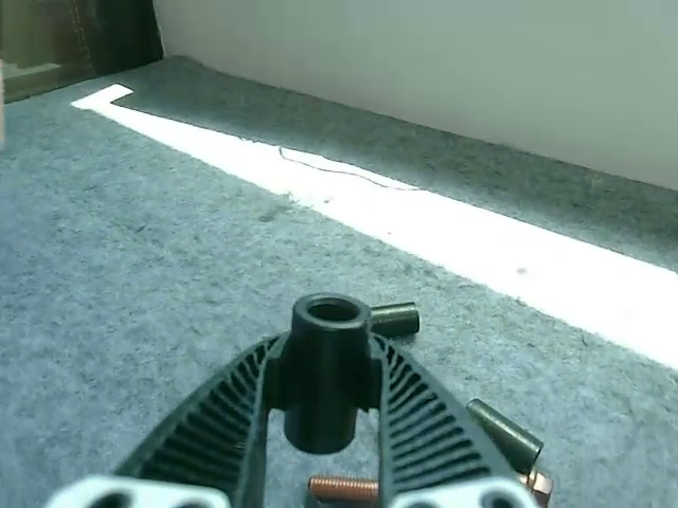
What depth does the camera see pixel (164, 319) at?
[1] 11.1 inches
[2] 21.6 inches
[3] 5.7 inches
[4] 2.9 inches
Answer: [1]
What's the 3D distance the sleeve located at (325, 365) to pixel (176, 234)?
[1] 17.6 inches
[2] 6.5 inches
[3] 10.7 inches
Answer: [3]
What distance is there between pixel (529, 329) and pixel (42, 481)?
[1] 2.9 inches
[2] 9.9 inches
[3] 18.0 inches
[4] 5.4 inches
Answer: [2]
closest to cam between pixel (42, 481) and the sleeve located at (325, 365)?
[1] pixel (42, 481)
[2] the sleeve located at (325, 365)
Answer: [2]
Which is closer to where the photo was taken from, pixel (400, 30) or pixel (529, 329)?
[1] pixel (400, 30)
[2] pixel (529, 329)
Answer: [2]
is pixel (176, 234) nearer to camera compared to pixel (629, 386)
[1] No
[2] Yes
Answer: [1]
